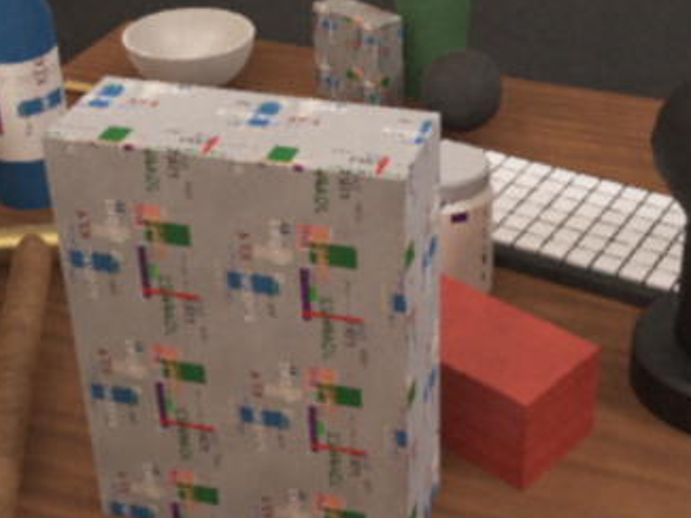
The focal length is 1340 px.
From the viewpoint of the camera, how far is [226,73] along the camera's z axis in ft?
3.695

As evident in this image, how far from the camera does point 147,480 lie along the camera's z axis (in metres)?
0.697

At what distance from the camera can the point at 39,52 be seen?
0.938m

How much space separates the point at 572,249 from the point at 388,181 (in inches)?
14.34

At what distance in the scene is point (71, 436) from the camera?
0.776 meters

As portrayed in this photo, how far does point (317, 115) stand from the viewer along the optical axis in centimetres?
60.8

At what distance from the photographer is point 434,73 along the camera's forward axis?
1.043 metres

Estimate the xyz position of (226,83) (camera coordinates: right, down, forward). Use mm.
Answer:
(-103, -152, 1167)

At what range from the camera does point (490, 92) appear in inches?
40.90

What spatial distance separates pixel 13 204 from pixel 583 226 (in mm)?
411

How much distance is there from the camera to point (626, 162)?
3.363 feet

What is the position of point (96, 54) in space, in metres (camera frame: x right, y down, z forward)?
(-0.224, -0.186, 1.227)
